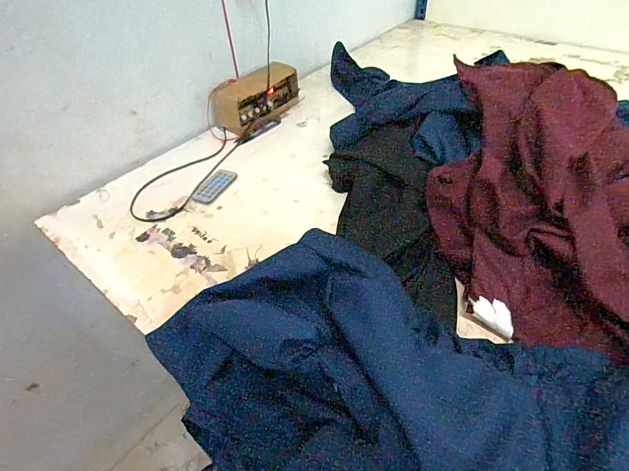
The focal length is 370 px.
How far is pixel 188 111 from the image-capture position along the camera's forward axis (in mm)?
724

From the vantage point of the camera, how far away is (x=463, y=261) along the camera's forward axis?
44.2cm

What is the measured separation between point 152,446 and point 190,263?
78.3 centimetres

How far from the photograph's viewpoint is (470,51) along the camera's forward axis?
99.1 centimetres

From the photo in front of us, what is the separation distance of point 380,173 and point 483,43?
746mm

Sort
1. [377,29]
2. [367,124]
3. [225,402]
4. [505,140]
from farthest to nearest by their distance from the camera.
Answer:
[377,29] > [367,124] > [505,140] > [225,402]

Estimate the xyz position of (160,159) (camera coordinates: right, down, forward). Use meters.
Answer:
(-0.290, -0.143, 0.692)

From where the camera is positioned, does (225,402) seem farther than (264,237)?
No

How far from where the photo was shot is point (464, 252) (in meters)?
0.444

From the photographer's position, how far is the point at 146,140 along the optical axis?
68.7cm

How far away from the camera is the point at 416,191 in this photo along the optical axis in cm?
48.6

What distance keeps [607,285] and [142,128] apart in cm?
72.6

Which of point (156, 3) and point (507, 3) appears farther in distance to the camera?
point (507, 3)

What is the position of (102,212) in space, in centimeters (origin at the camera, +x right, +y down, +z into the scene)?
(-34.4, -3.8, 59.8)

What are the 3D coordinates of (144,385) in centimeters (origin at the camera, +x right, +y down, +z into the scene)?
(-48.2, 42.6, 104.3)

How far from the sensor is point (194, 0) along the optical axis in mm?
650

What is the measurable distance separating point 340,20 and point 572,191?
751mm

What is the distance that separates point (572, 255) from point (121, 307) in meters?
0.537

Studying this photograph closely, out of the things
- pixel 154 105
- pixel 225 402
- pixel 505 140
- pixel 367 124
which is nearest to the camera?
pixel 225 402

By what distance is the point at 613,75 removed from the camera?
0.833 meters

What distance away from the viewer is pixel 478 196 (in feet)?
1.505

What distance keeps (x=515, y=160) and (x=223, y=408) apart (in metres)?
0.449

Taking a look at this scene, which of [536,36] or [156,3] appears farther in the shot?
[536,36]
